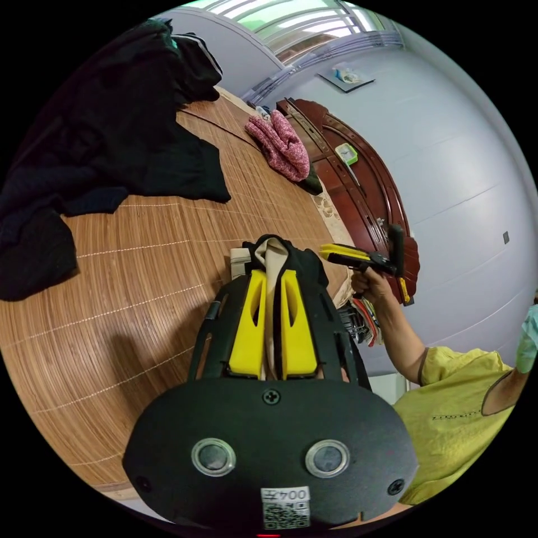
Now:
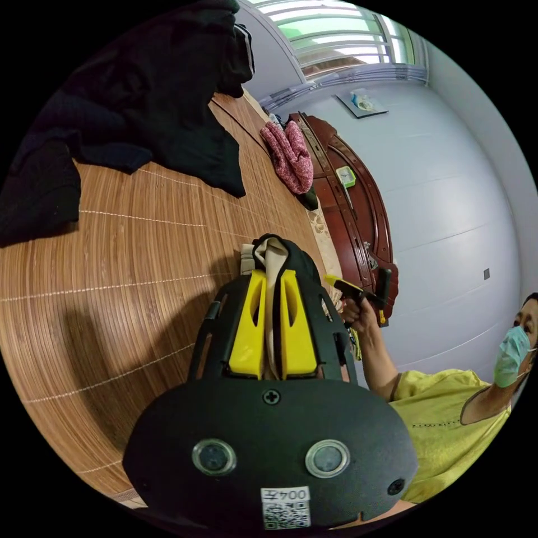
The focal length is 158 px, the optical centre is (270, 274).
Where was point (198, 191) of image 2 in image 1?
[178, 209]
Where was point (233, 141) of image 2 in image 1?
[211, 148]
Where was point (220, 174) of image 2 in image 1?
[200, 185]
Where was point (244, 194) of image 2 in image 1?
[229, 198]
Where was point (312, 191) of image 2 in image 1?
[313, 175]
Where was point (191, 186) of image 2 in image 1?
[171, 206]
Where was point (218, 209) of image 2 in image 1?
[202, 220]
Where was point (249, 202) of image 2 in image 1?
[238, 203]
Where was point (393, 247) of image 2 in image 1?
[408, 220]
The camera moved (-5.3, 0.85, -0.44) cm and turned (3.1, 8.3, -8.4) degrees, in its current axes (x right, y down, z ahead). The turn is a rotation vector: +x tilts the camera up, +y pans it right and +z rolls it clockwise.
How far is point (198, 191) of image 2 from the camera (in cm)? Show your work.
Same point in image 1: (178, 209)
Lens distortion: too large to triangulate
Estimated depth ≈ 20.8 cm
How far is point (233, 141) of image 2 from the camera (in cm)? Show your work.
Same point in image 1: (211, 148)
Lens distortion: too large to triangulate
Estimated depth ≈ 30.9 cm
